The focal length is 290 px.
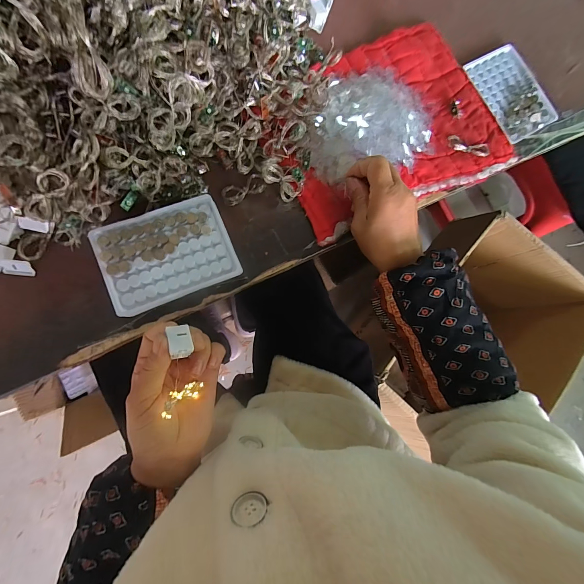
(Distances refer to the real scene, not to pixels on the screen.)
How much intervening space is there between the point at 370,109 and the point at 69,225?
14.31 inches

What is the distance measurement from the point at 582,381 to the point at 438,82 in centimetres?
142.8

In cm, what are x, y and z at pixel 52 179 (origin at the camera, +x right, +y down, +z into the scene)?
(-21.6, -10.1, 26.1)

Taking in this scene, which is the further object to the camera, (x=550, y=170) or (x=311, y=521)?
(x=550, y=170)

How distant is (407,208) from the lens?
29.0 cm

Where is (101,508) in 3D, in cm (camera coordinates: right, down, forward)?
(-15.2, 17.2, 23.1)

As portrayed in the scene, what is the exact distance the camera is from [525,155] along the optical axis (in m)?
0.407

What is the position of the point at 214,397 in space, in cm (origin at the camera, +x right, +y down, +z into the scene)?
(-7.7, 10.4, 28.6)

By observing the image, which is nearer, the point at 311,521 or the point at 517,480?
the point at 311,521

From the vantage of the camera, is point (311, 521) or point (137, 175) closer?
point (311, 521)

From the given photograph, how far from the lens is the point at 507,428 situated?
25.8 centimetres

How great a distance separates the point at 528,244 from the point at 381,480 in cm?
71.4

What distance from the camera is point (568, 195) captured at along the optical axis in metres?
0.692

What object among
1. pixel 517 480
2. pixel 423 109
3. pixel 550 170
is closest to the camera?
pixel 517 480

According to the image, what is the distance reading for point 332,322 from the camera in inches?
18.56

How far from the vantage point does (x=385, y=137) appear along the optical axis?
1.180 ft

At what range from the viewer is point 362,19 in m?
0.407

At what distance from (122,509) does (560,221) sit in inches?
40.40

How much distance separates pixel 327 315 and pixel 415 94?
1.092ft

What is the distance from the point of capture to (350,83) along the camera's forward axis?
37.1 centimetres

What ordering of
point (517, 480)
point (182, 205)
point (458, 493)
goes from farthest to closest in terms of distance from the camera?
point (182, 205) → point (517, 480) → point (458, 493)

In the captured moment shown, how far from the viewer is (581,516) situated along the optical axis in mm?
182

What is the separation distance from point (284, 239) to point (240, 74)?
178 mm
